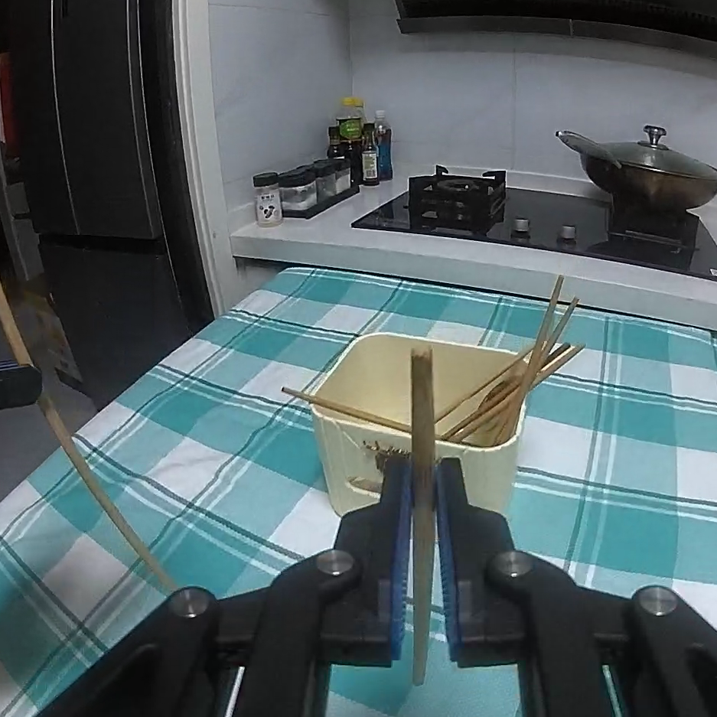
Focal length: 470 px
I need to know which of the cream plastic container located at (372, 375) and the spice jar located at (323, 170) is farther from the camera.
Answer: The spice jar
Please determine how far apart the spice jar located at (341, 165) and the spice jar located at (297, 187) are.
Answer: 7.5 in
